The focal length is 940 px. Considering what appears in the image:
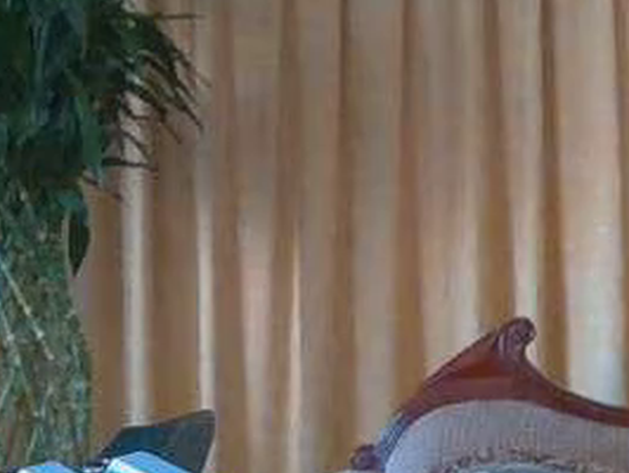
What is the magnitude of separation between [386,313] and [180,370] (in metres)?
0.586

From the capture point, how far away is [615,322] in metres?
2.315

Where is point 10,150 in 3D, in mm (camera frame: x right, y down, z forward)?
(-594, -171, 1878)

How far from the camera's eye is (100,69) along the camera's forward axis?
1.891m

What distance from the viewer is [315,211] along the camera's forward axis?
2.509 m

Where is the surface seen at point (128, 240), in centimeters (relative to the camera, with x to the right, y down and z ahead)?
(-50.6, 0.8, 261.5)

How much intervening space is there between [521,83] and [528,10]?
7.62 inches

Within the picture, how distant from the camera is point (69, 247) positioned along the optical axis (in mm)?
2139

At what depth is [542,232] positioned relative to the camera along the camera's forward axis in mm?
2369

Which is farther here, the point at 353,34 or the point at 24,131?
the point at 353,34

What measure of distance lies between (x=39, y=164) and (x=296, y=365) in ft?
3.077

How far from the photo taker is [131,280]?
8.568 ft

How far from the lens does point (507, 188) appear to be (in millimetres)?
2390

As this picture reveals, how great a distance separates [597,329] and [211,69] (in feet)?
4.075

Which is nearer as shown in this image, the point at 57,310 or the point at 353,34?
the point at 57,310

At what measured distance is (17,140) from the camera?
185.2cm

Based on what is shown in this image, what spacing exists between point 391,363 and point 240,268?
482 mm

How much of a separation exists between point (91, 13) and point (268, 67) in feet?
2.359

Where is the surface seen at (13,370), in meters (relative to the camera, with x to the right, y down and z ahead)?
(-0.606, 0.269, 1.941)

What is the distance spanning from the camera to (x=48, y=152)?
6.227 feet
